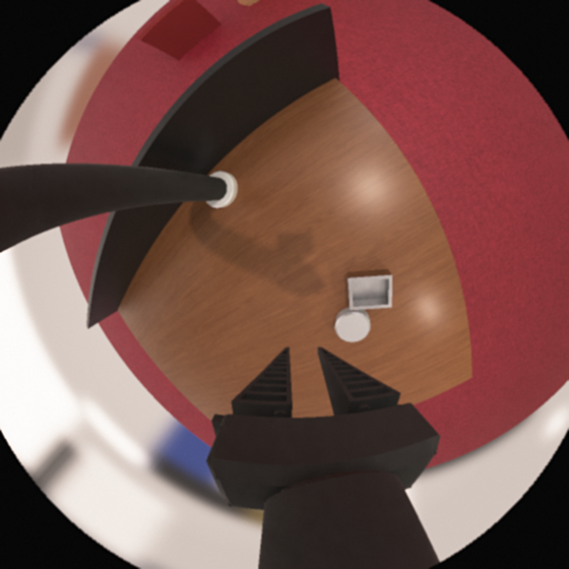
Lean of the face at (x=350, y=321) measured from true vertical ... 90°
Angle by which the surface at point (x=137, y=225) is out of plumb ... 0°
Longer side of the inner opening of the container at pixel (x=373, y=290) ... 7.9 centimetres
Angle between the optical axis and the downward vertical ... 27°
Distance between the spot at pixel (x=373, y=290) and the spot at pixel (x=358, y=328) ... 9.5 centimetres
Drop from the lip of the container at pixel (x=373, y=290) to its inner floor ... 3.4 centimetres
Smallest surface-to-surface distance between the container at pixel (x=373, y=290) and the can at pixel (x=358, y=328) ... 1.1 centimetres
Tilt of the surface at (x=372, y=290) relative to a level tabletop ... 0°
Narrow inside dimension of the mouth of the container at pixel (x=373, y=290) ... 5.9 centimetres
